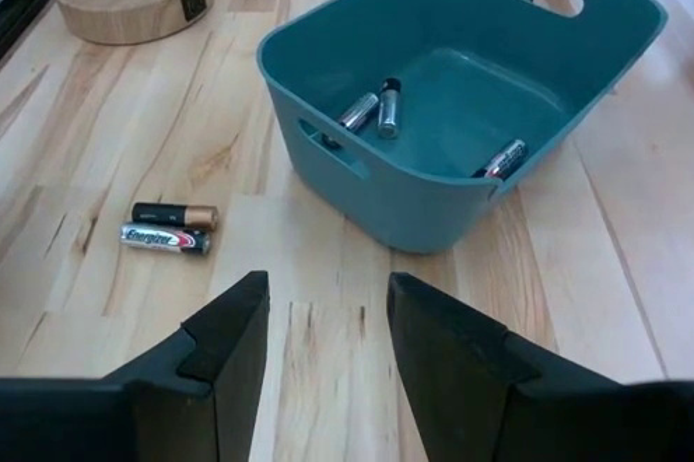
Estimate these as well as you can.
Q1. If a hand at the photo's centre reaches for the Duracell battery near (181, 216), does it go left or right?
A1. left

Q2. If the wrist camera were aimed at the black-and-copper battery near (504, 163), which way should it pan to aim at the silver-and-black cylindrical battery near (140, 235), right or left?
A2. left

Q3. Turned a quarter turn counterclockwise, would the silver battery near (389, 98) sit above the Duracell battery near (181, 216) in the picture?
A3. yes

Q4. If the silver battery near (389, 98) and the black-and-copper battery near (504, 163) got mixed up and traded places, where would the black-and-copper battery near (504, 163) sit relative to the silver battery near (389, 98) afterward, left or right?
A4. left

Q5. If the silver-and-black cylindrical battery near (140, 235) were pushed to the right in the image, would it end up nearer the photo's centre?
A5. yes

